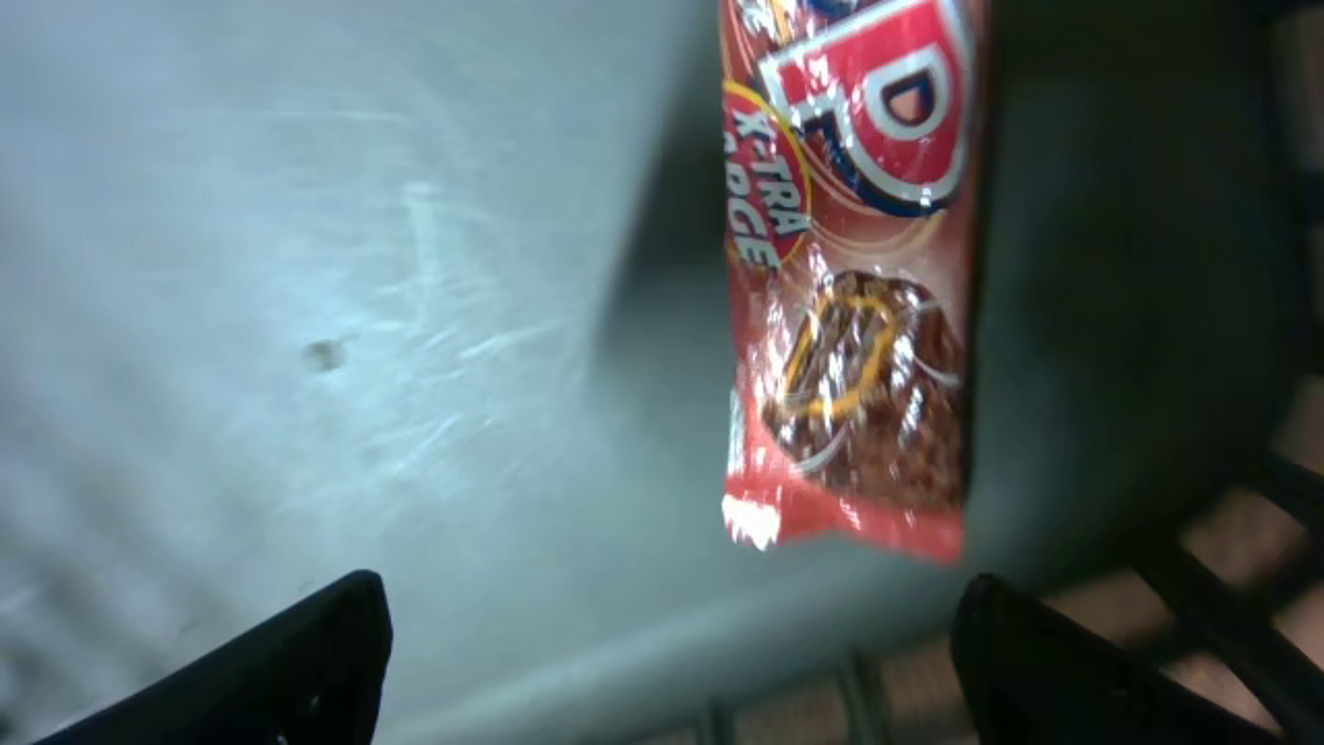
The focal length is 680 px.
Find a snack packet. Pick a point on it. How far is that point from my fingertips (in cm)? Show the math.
Where the fingertips would meet: pixel (660, 611), depth ≈ 9.5 cm
Snack packet: pixel (853, 71), depth ≈ 10.1 cm
Forward = object depth − fingertip depth = 10.1 − 9.5 = 0.6 cm
Right of the fingertips ≈ 2.9 cm
Down from the fingertips ≈ -7.9 cm
Straight-line distance = √(forward² + right² + down²) = √(0.6² + 2.9² + (-7.9)²) = 8.4 cm
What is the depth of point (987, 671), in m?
0.086
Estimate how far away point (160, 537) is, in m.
0.165
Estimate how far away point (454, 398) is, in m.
0.147
